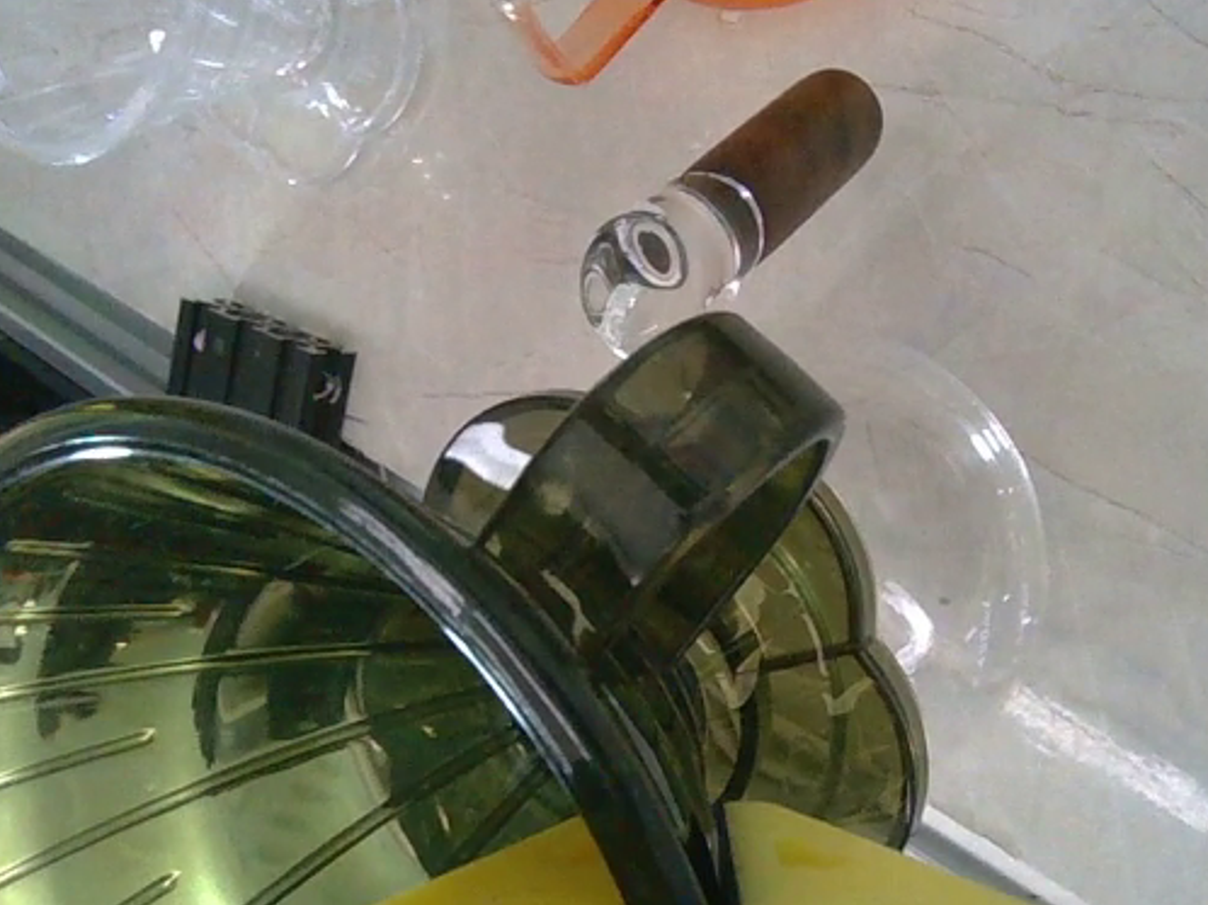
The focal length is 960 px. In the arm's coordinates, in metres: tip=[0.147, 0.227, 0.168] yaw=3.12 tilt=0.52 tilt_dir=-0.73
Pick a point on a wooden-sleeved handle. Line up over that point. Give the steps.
Wooden-sleeved handle: at (782, 141)
Going straight down, the gripper lands at: (824, 703)
Offset right in the image ≈ -0.021 m
Offset up in the image ≈ 0.087 m
Image right, in the arm's axes = (cos(yaw), sin(yaw)) = (cos(3.12), sin(3.12)) = (-1.000, 0.022)
Image up, in the arm's axes = (-sin(yaw), cos(yaw)) = (-0.022, -1.000)
Move = offset right · image right + offset up · image up = -0.021 · (-1.000, 0.022) + 0.087 · (-0.022, -1.000) = (0.019, -0.087) m
New position = tip + move = (0.147, 0.227) + (0.019, -0.087) = (0.166, 0.140) m
Length of the move = √(0.019² + (-0.087)²) = 0.089 m
Lined up to begin with (within 0.02 m)? 0.089 ≥ 0.02, so no
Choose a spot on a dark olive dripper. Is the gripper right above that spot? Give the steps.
Dark olive dripper: at (212, 729)
Going straight down, the gripper lands at: (824, 703)
Offset right in the image ≈ -0.072 m
Offset up in the image ≈ 0.000 m
Image right, in the arm's axes = (cos(yaw), sin(yaw)) = (cos(3.12), sin(3.12)) = (-1.000, 0.022)
Image up, in the arm's axes = (-sin(yaw), cos(yaw)) = (-0.022, -1.000)
Move = offset right · image right + offset up · image up = -0.072 · (-1.000, 0.022) + 0.000 · (-0.022, -1.000) = (0.072, -0.002) m
New position = tip + move = (0.147, 0.227) + (0.072, -0.002) = (0.219, 0.225) m
Length of the move = √(0.072² + (-0.002)²) = 0.072 m
Lined up (within 0.02 m)? 0.072 ≥ 0.02, so no
